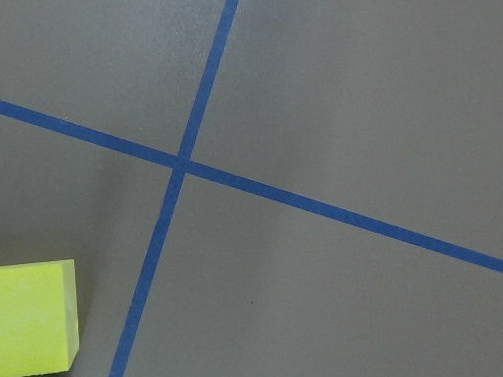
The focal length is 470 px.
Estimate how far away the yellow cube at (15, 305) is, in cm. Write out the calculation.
True size ≈ 6.2 cm
Opposite edges: (12, 265), (22, 375)
Apparent size = √((22 - 12)² + (375 - 265)²) = 110 px
Depth = focal length · true size / apparent size = 470 · 6.2 / 110 = 26.5 cm
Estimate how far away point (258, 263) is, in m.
0.354
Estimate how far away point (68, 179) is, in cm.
34.4
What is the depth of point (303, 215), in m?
0.363
